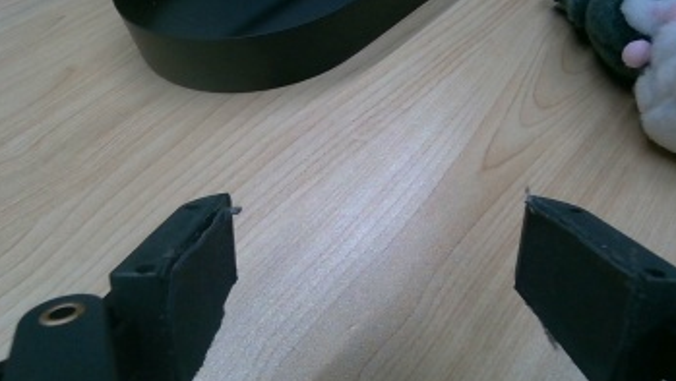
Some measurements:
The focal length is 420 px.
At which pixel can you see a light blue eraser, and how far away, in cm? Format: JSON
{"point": null, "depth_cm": null}
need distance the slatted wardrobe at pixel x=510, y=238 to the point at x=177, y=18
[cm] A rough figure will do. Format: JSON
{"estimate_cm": null}
